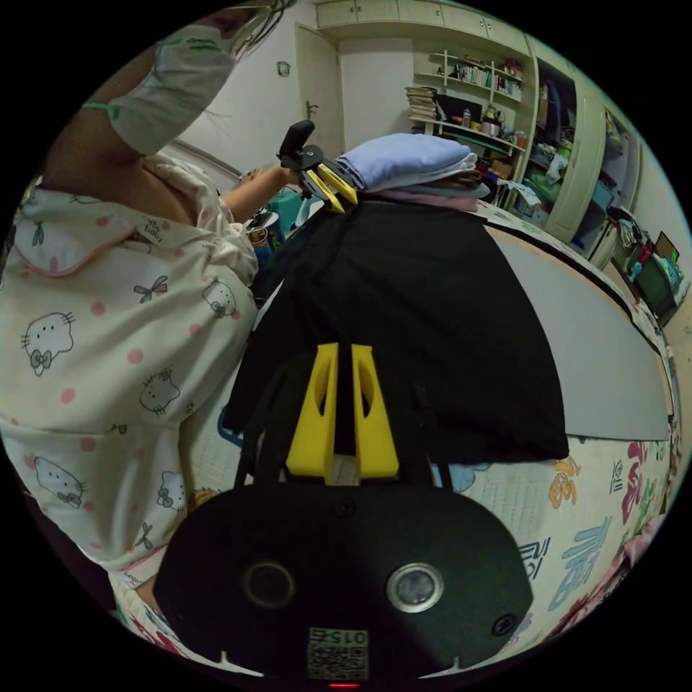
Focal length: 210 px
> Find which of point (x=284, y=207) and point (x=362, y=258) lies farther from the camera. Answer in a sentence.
Between point (x=284, y=207) and point (x=362, y=258), the more distant from the lens is point (x=284, y=207).
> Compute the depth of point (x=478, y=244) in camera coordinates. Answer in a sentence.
From where the picture was taken, point (x=478, y=244) is about 52.8 centimetres away.
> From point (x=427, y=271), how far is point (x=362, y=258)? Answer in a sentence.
The straight-line distance between point (x=427, y=271) and point (x=362, y=258) is 16.1 centimetres.
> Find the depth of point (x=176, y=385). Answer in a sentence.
The estimated depth of point (x=176, y=385) from the camera is 21.1 centimetres.
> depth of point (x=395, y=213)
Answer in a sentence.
The camera's distance to point (x=395, y=213) comes out to 62.4 centimetres.
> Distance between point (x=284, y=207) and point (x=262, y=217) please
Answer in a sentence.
The straight-line distance between point (x=284, y=207) and point (x=262, y=217) is 78.4 centimetres.
